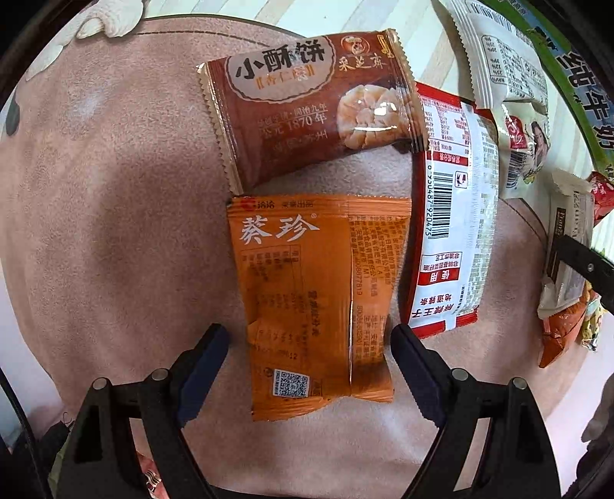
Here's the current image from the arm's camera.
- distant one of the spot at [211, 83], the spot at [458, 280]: The spot at [458, 280].
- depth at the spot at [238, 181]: 3.2 inches.
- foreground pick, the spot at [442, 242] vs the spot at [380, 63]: The spot at [380, 63].
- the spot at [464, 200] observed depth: 3.4 inches.
